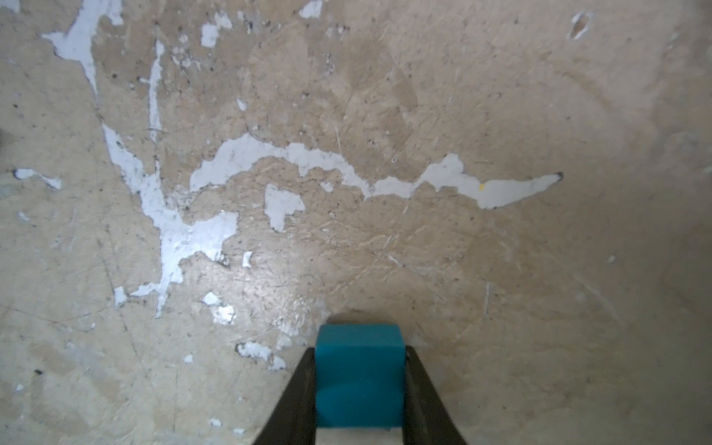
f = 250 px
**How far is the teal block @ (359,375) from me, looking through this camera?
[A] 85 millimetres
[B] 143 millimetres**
A

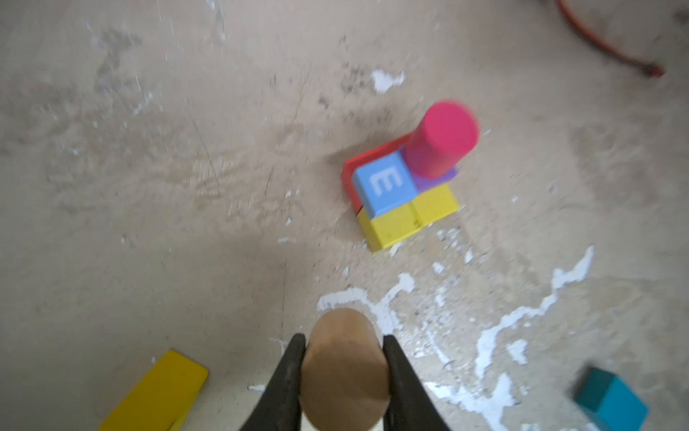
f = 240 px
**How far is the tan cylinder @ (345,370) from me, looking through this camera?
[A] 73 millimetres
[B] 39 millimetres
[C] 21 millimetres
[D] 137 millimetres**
A

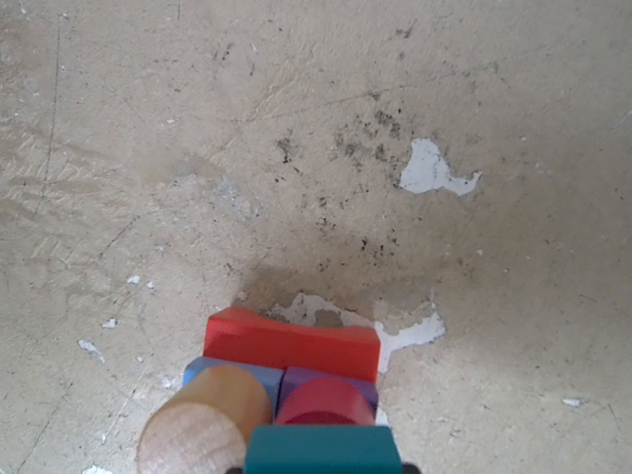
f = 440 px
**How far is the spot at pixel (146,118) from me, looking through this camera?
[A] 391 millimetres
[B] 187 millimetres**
B

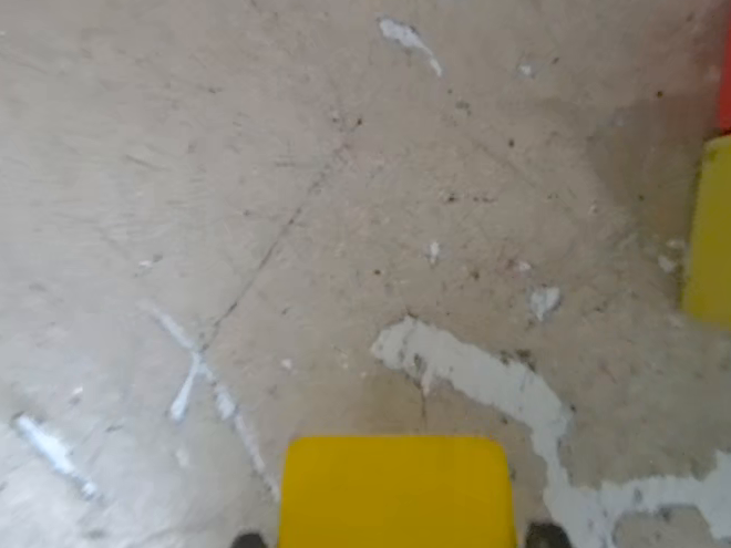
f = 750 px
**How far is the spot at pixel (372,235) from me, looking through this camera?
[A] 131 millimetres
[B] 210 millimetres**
A

